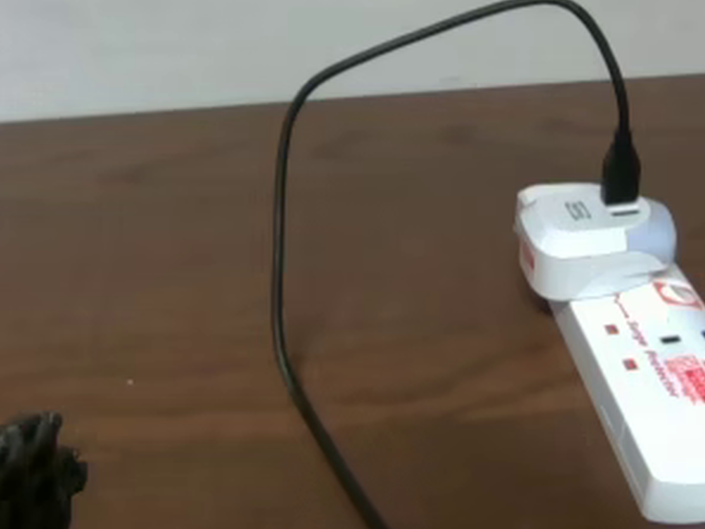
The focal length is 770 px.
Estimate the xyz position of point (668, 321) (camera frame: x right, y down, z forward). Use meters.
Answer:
(0.136, 0.025, 0.321)

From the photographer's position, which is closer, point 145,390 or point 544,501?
point 544,501

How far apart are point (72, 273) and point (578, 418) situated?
0.926 ft

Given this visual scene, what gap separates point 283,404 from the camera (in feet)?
1.121

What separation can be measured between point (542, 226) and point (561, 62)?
0.310m

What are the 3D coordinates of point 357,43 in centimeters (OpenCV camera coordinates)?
(0.5, -17.2, 59.0)

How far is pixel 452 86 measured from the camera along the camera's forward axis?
2.011 ft

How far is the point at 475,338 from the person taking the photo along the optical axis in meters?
0.364

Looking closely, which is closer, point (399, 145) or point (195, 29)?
point (399, 145)

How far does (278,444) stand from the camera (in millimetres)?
324

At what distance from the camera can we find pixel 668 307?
330mm

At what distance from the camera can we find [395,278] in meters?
0.408

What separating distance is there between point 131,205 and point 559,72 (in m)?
0.347

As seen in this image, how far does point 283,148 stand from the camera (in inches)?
19.57

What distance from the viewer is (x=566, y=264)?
334 mm

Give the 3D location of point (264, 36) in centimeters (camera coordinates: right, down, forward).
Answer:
(-6.5, -17.4, 58.4)

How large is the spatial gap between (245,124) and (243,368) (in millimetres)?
272

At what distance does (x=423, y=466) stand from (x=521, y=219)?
0.124 m

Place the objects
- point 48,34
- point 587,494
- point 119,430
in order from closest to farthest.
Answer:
point 587,494, point 119,430, point 48,34

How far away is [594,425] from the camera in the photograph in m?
0.311

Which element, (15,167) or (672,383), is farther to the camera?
(15,167)

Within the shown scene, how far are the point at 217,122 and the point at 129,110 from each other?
74mm

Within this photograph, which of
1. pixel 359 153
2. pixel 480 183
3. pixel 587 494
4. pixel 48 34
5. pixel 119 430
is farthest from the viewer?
pixel 48 34
